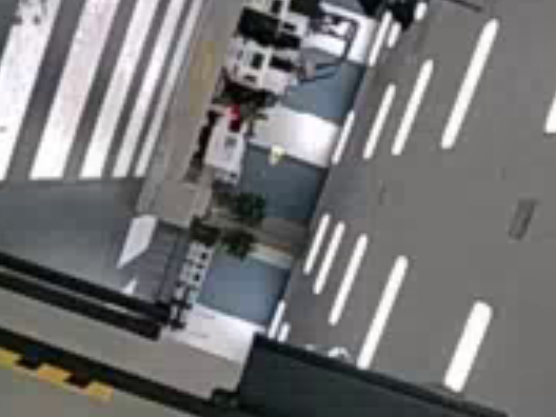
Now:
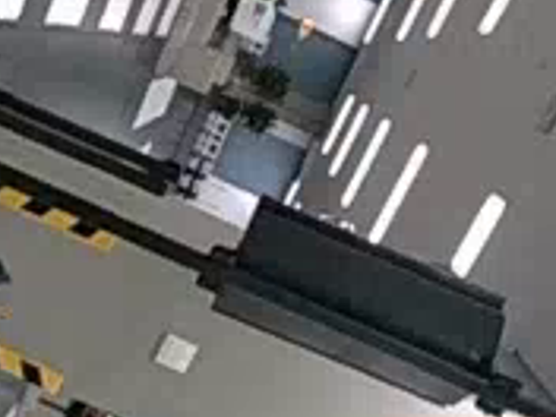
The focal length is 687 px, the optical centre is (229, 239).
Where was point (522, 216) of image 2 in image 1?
[509, 322]
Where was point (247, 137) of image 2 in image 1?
[230, 262]
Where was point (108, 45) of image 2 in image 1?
[90, 192]
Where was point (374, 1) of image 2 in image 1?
[338, 124]
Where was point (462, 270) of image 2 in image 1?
[457, 384]
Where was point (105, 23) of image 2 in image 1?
[86, 172]
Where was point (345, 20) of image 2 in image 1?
[312, 143]
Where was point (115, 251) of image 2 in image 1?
[112, 400]
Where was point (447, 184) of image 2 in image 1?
[431, 295]
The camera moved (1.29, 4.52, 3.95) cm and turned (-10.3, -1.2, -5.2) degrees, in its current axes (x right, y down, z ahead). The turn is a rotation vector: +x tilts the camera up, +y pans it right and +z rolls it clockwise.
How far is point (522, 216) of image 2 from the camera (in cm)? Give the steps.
In image 1: (509, 322)
Lens distortion: small
With the camera's turn undone = (509, 322) rotated by (10.3, 1.2, 5.2) degrees = (520, 224)
Parallax in y = 224 − 216 = 8 px, too small to triangulate
Depth by eye ≈ 373.9 cm
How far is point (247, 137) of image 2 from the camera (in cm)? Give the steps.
In image 1: (230, 262)
Lens distortion: small
With the camera's turn undone = (230, 262) rotated by (10.3, 1.2, 5.2) degrees = (248, 139)
Parallax in y = 139 − 137 = 2 px, too small to triangulate
Depth by eye ≈ 944.0 cm
